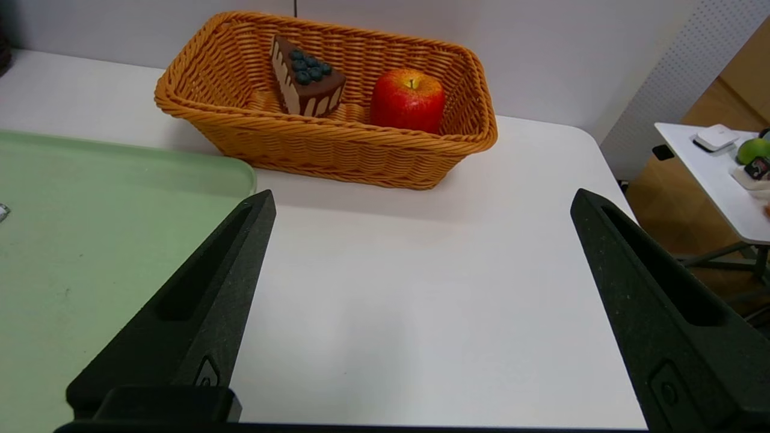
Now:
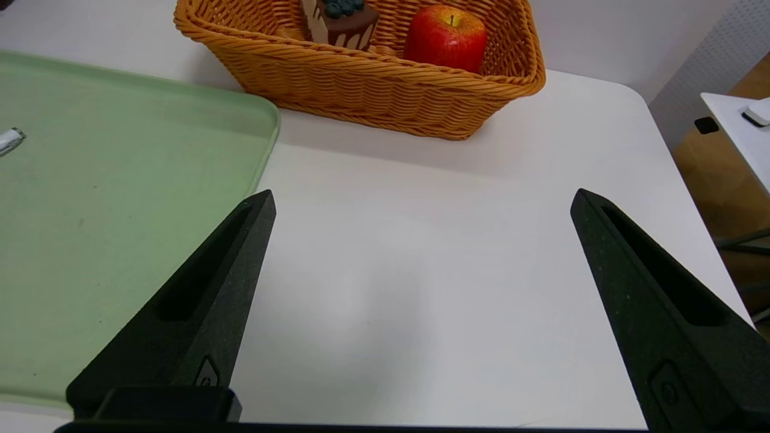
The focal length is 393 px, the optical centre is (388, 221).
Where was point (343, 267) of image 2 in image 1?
[320, 320]
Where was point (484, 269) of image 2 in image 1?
[453, 312]
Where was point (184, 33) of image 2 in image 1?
[164, 111]
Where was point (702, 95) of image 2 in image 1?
[656, 125]
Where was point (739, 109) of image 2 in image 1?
[690, 137]
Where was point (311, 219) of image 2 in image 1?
[289, 275]
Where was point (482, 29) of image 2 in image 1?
[439, 90]
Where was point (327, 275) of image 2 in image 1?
[305, 328]
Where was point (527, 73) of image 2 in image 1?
[480, 130]
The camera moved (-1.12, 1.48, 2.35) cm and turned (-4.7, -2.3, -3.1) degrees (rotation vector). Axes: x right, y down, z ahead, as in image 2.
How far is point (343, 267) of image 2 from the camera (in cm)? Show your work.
In image 1: (320, 320)
Lens distortion: small
Corrected for the turn = (320, 320) rotated by (4.7, 2.3, 3.1) degrees = (333, 283)
Parallax in y = 283 - 267 = 16 px
Pixels from centre = 283 - 221 = 62 px
Depth = (focal length * move down - pixels from centre * move ahead) / parallax = (393 * 1.48 - 62 * 2.35) / 16 = (581.64 - 145.7) / 16 = 435.94 / 16 = 27.2 cm
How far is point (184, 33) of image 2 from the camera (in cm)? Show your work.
In image 1: (164, 111)
Lens distortion: small
Corrected for the turn = (164, 111) rotated by (4.7, 2.3, 3.1) degrees = (186, 66)
Parallax in y = 66 - 33 = 33 px
Pixels from centre = 66 - 221 = -155 px
Depth = (focal length * move down - pixels from centre * move ahead) / parallax = (393 * 1.48 - (-155) * 2.35) / 33 = (581.64 - (-364.25)) / 33 = 945.89 / 33 = 28.7 cm
